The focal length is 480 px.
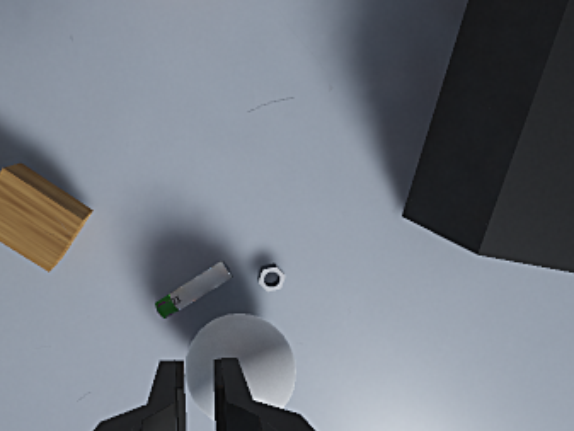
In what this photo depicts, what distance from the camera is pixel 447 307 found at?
28.9 cm

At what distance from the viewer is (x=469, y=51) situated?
0.244 m

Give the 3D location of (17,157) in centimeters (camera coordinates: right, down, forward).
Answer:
(-13.7, -3.0, 22.8)

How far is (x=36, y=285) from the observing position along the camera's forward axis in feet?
0.796

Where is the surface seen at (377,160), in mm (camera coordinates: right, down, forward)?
(44, -27, 263)

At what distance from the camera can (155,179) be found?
0.244m

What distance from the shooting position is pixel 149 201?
0.245 metres

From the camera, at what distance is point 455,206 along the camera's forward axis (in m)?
0.225

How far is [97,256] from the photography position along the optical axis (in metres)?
0.246

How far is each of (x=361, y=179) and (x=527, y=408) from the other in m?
0.176

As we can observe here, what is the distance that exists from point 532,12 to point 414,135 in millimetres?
73

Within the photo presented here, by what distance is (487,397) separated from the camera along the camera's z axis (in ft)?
1.006
